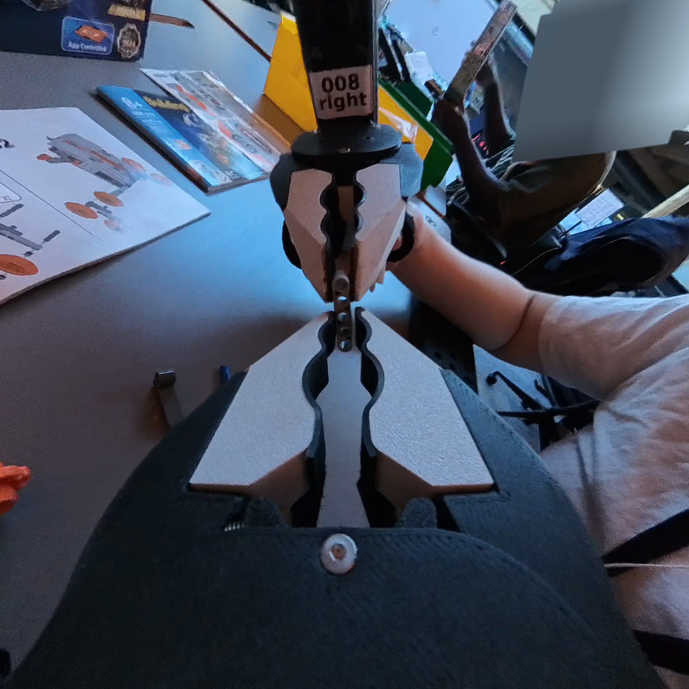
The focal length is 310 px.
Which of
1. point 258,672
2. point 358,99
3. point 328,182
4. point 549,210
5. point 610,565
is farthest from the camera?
point 549,210

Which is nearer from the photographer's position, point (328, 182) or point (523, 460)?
point (523, 460)

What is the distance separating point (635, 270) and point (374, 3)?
1.040m

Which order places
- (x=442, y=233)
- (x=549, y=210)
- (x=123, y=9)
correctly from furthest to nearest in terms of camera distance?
(x=549, y=210) → (x=442, y=233) → (x=123, y=9)

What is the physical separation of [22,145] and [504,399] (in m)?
2.157

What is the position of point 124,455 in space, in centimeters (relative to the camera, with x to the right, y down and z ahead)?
(-10.5, 5.3, 14.9)

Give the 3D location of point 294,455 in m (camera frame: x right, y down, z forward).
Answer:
(-0.011, 0.025, 0.070)

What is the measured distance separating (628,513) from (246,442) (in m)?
0.325

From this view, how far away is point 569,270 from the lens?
0.965 m

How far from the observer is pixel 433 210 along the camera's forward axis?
2.577ft

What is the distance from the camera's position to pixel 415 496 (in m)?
0.066

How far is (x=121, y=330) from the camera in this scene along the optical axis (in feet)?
0.584

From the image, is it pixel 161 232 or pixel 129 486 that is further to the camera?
pixel 161 232

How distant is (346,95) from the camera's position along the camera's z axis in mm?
198

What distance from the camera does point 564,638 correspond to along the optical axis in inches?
1.64

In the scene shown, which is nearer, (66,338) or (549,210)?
(66,338)

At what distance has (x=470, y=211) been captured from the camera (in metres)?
0.963

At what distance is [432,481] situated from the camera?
0.065 meters

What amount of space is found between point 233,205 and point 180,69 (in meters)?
0.252

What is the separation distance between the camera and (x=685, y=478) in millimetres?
229

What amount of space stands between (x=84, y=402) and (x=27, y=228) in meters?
0.109

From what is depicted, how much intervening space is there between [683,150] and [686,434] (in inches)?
303.22

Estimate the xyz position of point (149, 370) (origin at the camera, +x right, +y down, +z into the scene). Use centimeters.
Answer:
(-11.0, 1.5, 17.5)
